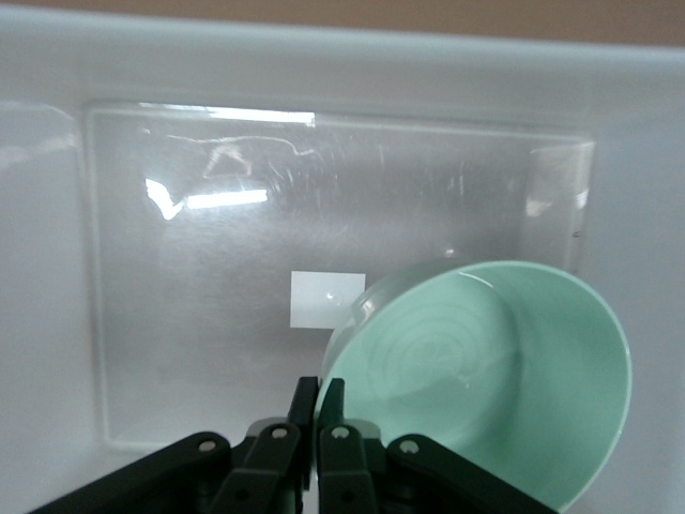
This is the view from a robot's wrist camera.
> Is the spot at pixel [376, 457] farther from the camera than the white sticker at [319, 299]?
no
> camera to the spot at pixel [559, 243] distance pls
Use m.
0.253m
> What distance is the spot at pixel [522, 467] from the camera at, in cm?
17.6cm
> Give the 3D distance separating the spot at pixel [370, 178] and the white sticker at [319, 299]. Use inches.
3.1in
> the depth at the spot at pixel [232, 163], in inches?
9.4in
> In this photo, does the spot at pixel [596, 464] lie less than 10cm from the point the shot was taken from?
no
